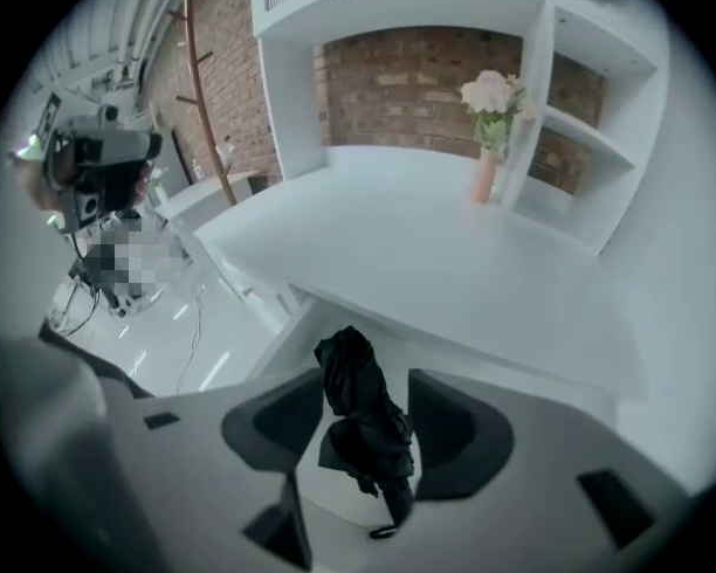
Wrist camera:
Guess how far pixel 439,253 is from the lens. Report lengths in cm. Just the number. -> 26
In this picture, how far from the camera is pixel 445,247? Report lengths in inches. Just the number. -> 10
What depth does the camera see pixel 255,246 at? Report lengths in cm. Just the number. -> 30
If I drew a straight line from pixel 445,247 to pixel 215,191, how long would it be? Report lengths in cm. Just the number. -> 112
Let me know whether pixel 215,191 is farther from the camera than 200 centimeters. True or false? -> False
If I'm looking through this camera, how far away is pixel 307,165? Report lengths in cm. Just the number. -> 60
